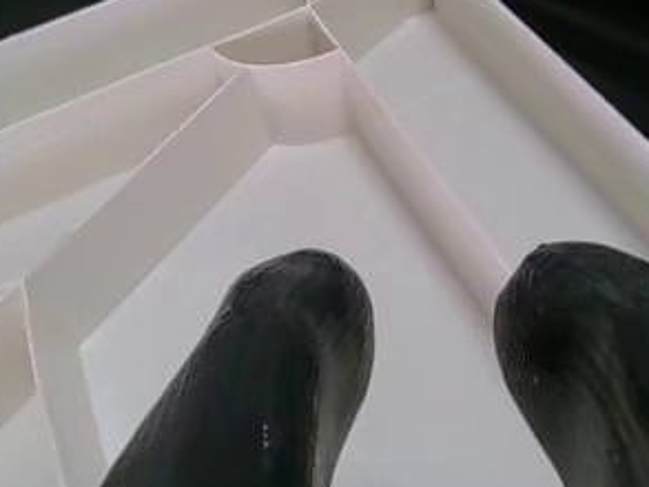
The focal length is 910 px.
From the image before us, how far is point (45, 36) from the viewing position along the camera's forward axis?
0.995 ft

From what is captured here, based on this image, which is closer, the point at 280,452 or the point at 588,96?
the point at 280,452

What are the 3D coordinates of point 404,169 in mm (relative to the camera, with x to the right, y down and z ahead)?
(22, -20, 243)

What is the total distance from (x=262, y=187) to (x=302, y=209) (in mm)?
18

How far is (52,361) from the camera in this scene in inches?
9.05

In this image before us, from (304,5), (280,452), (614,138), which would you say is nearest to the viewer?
(280,452)

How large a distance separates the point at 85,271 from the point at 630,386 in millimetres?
201

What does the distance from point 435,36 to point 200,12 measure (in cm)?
8.1

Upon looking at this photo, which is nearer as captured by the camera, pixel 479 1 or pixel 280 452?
pixel 280 452

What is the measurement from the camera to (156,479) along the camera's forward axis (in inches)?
2.52

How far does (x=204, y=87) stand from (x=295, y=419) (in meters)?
0.23

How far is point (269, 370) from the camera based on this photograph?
73mm

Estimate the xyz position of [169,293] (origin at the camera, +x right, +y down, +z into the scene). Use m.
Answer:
(-0.041, 0.013, 0.246)

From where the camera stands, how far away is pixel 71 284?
24.7cm

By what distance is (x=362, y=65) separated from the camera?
0.29m

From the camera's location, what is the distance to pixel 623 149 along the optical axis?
22.5 cm

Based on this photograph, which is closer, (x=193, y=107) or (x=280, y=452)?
(x=280, y=452)

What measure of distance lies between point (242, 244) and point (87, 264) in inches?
1.67

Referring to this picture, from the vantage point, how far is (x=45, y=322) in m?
0.24

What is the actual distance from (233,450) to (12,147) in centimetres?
24.5

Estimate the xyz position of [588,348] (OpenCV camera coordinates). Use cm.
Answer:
(2.3, 0.9, 7.6)

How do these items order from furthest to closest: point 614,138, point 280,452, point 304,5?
1. point 304,5
2. point 614,138
3. point 280,452

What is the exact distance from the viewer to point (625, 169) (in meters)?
0.23
